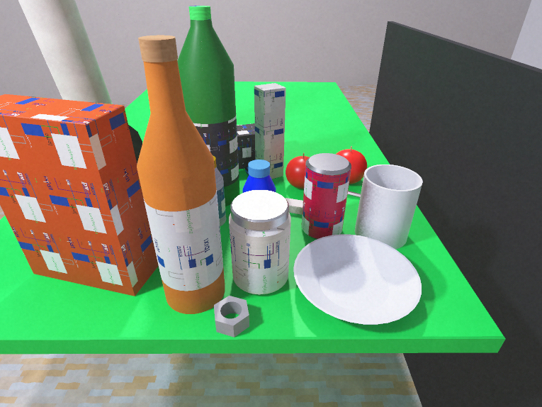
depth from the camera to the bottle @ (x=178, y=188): 0.328 m
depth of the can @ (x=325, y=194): 0.494 m
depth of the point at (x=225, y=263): 0.498 m
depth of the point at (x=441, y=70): 0.889 m
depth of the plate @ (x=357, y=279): 0.467 m
